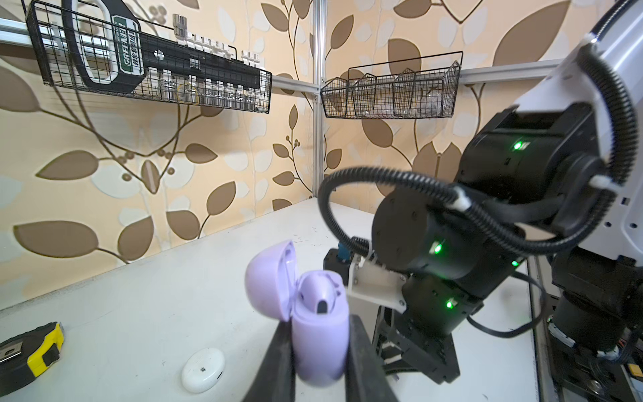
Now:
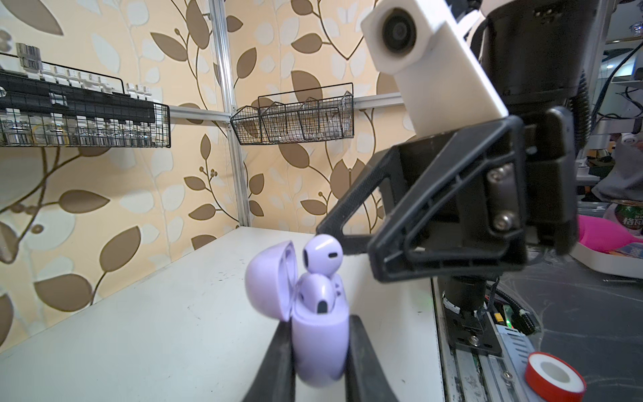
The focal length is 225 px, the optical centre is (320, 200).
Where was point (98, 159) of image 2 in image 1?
[213, 119]
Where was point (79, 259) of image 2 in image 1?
[194, 200]
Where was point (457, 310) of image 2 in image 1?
[570, 342]
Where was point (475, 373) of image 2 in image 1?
out of view
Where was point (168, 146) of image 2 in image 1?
[266, 112]
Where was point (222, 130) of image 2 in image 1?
[309, 102]
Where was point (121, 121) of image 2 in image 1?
[235, 85]
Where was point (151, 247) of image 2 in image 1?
[242, 201]
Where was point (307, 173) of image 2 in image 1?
[387, 153]
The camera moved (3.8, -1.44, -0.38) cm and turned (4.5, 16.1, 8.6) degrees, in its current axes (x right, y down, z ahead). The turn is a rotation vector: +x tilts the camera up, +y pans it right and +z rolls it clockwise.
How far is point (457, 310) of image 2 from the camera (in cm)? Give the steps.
Same point in image 1: (570, 342)
Lens distortion: small, but non-square pixels can throw off triangulation
Depth: about 40.3 cm
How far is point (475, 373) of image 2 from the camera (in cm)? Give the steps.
Same point in image 1: out of view, so can't triangulate
Depth: about 30.4 cm
